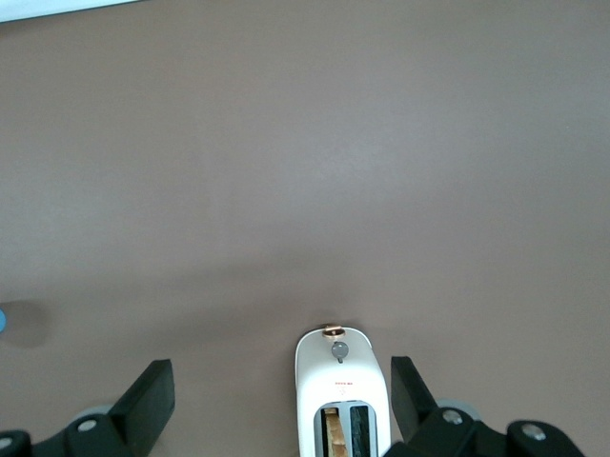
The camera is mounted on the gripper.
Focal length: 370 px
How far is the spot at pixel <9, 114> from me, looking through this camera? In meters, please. 0.634m
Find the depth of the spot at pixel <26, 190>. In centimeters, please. 64.7cm
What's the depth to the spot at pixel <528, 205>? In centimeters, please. 64.7cm
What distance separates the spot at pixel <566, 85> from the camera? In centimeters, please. 62.6cm
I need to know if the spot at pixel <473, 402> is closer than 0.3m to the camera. No
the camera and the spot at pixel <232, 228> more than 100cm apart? No
